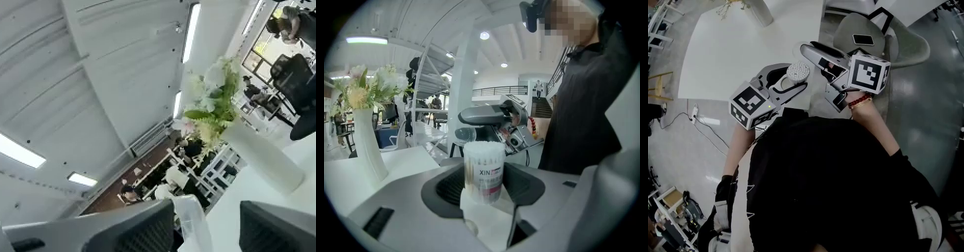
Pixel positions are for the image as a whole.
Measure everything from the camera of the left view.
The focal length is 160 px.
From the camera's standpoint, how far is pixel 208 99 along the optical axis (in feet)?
0.968

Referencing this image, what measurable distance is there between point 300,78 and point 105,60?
8.422 ft

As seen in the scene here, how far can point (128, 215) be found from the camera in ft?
0.289

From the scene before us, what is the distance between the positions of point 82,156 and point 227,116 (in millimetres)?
3853

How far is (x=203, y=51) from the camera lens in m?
3.827

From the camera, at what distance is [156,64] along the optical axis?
3160 millimetres

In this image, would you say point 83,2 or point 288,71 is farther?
point 83,2

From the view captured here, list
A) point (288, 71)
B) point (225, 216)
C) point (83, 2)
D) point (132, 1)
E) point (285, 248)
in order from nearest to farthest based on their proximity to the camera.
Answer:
point (285, 248), point (225, 216), point (288, 71), point (83, 2), point (132, 1)

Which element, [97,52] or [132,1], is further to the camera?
[97,52]

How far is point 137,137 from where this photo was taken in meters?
4.990

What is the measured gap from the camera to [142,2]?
188.2 cm

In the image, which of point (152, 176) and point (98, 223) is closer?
point (98, 223)

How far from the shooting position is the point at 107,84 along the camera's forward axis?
2700mm

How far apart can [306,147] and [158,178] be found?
4.433 meters

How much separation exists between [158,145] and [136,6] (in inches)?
146.58

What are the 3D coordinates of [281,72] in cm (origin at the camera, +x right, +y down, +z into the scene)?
(135.4, -64.1, 136.2)

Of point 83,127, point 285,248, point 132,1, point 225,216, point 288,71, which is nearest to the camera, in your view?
point 285,248

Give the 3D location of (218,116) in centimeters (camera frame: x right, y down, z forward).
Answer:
(13.2, -2.1, 32.6)

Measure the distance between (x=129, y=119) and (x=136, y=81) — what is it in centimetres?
114.1

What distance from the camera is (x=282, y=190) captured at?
0.281 metres

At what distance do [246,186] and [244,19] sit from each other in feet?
15.149

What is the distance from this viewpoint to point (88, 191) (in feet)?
15.546

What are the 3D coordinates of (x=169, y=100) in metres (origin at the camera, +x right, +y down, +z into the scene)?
(0.341, -0.781, 4.726)
